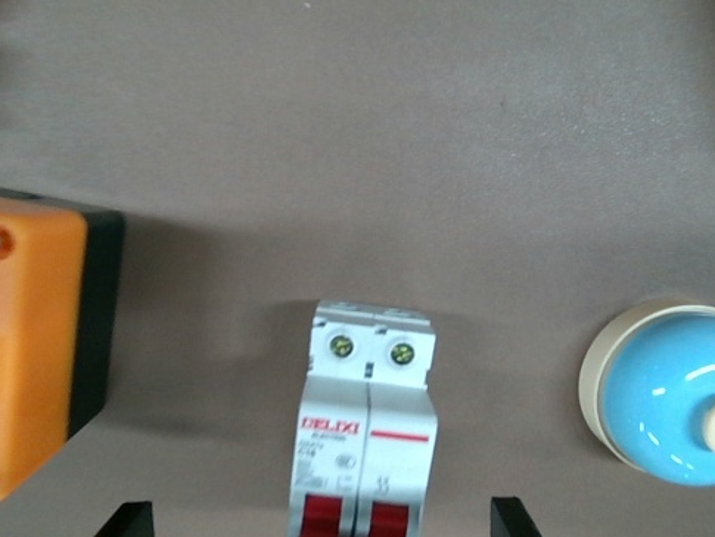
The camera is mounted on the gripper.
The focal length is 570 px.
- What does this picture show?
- It shows a white two-pole circuit breaker on a grey-brown surface, between an orange and black object on the left and a round blue and cream object on the right, with dark gripper tips at the bottom edge.
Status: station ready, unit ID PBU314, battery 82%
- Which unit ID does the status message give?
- The unit ID is PBU314.
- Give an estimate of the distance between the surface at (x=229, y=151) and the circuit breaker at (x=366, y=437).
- 109 mm.
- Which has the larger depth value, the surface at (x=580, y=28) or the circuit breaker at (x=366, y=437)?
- The surface at (x=580, y=28).
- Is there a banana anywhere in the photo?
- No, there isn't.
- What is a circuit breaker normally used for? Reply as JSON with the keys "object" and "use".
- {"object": "circuit breaker", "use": "cutting off electrical current during an overload or short circuit"}
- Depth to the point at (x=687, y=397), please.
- 170 mm.
